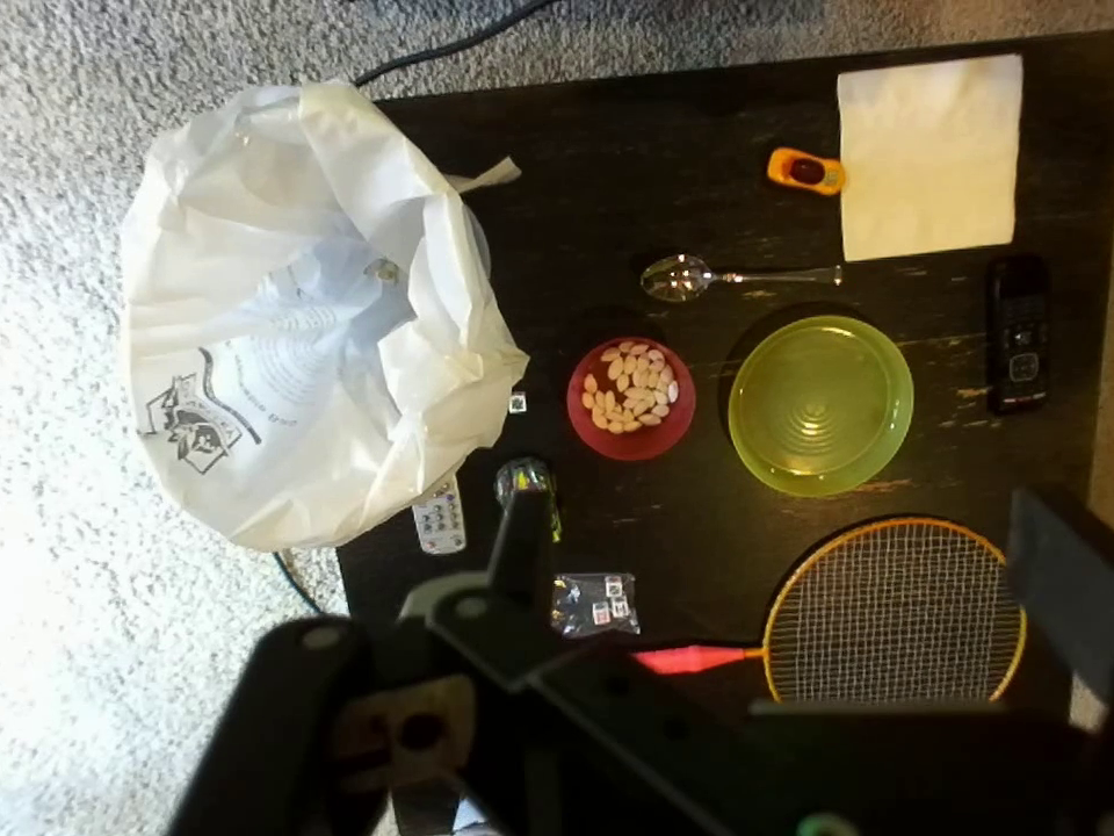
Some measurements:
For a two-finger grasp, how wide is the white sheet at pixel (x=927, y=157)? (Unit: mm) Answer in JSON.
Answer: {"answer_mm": 162}
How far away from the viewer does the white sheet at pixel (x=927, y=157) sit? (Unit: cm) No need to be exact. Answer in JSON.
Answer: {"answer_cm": 78}
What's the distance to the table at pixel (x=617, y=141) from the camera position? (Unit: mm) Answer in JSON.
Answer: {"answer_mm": 769}
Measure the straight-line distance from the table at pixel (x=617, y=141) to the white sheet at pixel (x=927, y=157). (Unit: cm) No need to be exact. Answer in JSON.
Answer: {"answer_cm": 28}
